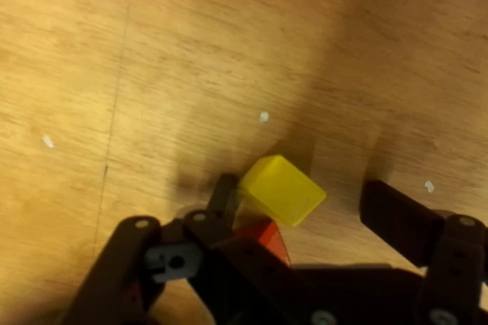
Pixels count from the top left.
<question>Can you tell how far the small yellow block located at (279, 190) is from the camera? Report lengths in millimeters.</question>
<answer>135 millimeters.</answer>
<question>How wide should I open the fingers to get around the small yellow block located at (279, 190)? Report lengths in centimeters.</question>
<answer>3.1 centimeters.</answer>
